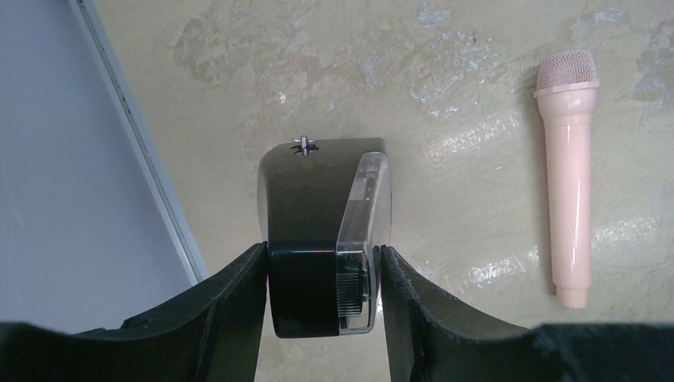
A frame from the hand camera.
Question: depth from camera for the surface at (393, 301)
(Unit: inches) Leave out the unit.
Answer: 3.9

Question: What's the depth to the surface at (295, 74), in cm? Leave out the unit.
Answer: 37.1

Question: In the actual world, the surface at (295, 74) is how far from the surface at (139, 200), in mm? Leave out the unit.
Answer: 254

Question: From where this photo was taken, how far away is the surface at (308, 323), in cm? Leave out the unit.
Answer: 13.1

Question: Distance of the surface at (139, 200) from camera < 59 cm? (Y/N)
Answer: Y.

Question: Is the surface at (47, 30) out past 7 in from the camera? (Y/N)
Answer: Y.

